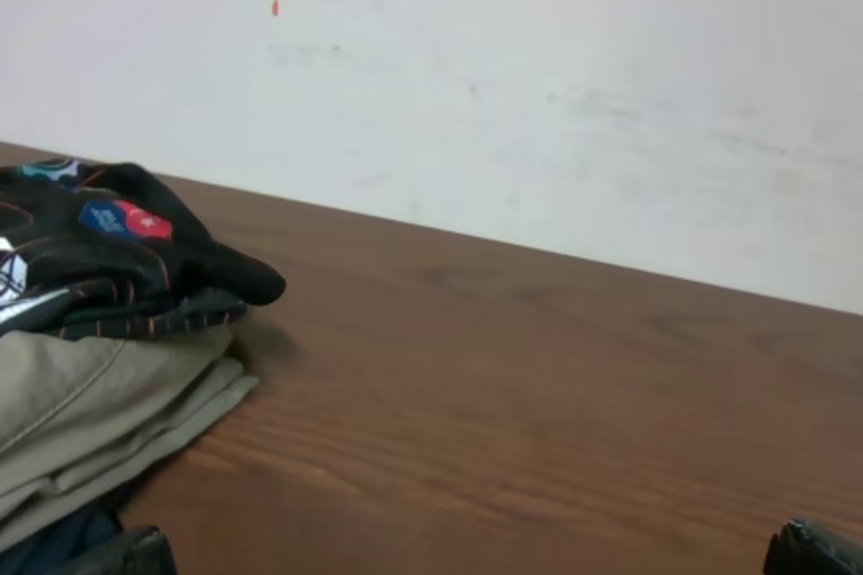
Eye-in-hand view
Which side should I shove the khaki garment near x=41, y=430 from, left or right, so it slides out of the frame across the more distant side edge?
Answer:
Left.
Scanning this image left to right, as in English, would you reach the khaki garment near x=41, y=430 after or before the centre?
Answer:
Before.
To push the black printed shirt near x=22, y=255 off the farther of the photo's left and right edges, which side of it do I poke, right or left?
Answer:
Left.
